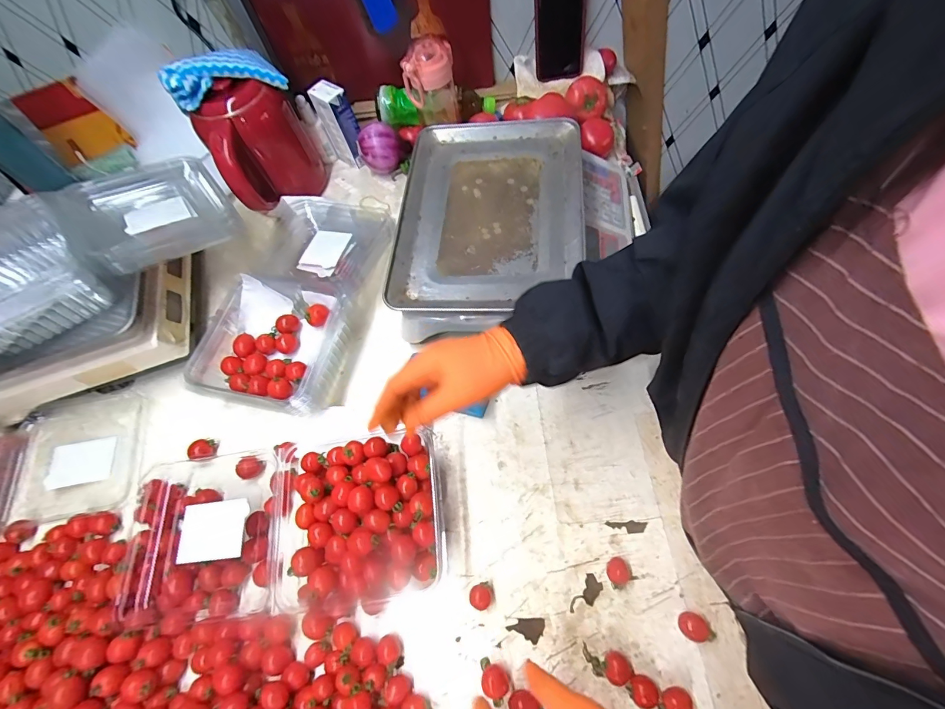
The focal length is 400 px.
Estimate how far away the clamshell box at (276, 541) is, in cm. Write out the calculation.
Endpoints: (125, 555), (445, 532)
Actual size ≈ 36.9 cm
Size in pixels = √((445 − 125)² + (555 − 532)²) = 321 px
Distance = focal length × actual size ÷ size in pixels = 400 × 36.9 ÷ 321 = 46.0 cm
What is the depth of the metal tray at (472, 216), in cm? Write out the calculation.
Endpoints: (397, 225), (585, 225)
Actual size ≈ 25.4 cm
Size in pixels = 585 − 397 = 188 px
Distance = focal length × actual size ÷ size in pixels = 400 × 25.4 ÷ 188 = 54.0 cm
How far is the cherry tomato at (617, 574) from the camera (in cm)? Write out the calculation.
Endpoints: (619, 556), (619, 588)
Actual size ≈ 3.3 cm
Size in pixels = 588 − 556 = 32 px
Distance = focal length × actual size ÷ size in pixels = 400 × 3.3 ÷ 32 = 41.2 cm
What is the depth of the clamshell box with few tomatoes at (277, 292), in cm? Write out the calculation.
Endpoints: (331, 201), (254, 406)
Actual size ≈ 33.6 cm
Size in pixels = √((331 − 254)² + (406 − 201)²) = 219 px
Distance = focal length × actual size ÷ size in pixels = 400 × 33.6 ÷ 219 = 61.4 cm
